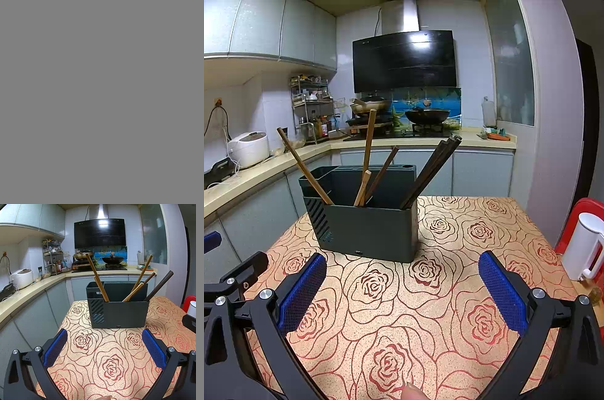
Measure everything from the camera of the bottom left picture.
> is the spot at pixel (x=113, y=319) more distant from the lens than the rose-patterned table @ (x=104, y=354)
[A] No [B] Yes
B
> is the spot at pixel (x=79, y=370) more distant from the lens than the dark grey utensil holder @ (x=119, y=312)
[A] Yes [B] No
B
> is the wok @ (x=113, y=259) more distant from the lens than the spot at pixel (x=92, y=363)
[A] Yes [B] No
A
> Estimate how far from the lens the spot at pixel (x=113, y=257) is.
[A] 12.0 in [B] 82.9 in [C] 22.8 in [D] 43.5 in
D
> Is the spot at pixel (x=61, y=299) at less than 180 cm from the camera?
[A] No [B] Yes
B
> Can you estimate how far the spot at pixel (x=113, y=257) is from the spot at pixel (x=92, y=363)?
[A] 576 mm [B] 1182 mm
B
